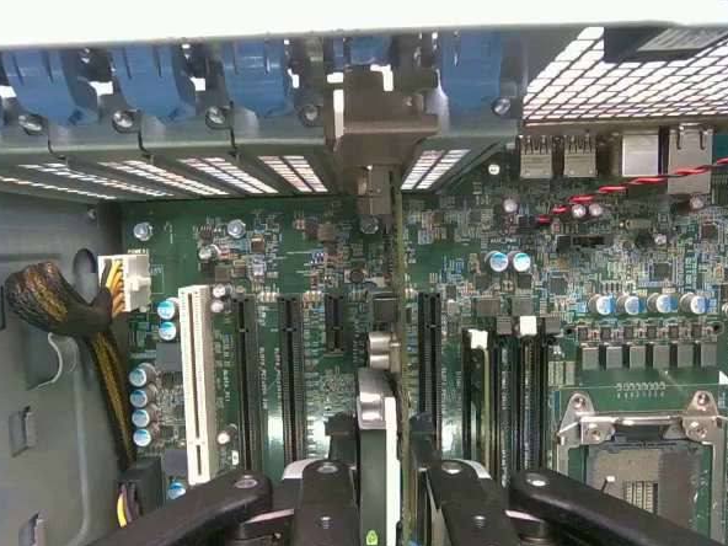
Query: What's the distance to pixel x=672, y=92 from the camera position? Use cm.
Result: Roughly 14.5 cm from the viewpoint.
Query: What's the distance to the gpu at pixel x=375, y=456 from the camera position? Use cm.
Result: Roughly 13.4 cm from the viewpoint.
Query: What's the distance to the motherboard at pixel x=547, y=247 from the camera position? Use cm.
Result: Roughly 21.4 cm from the viewpoint.
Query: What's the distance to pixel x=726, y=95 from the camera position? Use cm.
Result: Roughly 15.0 cm from the viewpoint.
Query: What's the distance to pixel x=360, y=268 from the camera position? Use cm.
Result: Roughly 21.4 cm from the viewpoint.
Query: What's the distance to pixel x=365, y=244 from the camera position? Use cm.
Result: Roughly 21.4 cm from the viewpoint.
